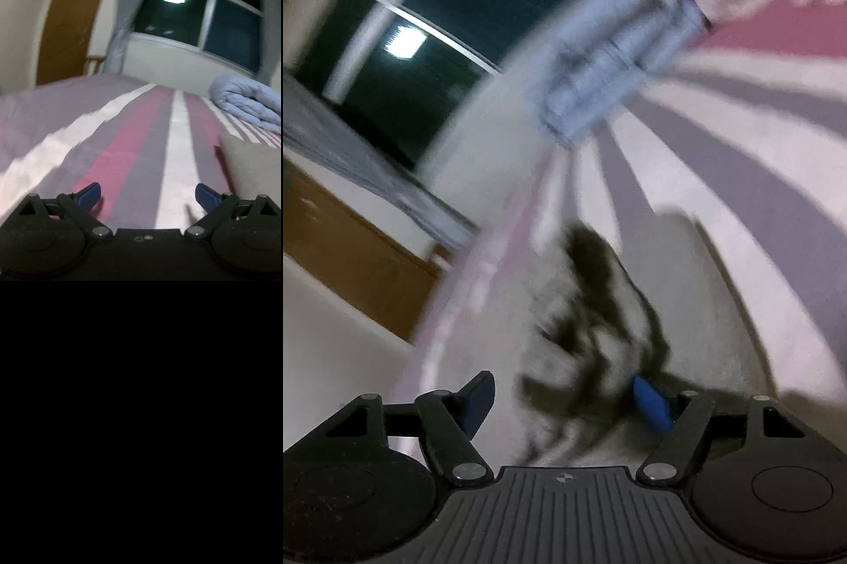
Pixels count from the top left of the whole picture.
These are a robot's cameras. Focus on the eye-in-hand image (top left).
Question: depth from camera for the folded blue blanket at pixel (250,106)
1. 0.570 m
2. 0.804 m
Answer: 2.

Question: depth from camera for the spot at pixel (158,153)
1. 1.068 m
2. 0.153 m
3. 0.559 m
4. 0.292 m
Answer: 4.

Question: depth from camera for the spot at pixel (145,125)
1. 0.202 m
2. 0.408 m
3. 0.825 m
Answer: 2.

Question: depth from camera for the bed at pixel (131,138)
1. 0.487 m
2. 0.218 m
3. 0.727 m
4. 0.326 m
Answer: 4.

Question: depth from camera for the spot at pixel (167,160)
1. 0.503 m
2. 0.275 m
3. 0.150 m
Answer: 2.

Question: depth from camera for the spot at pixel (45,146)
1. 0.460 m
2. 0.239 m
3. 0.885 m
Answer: 2.

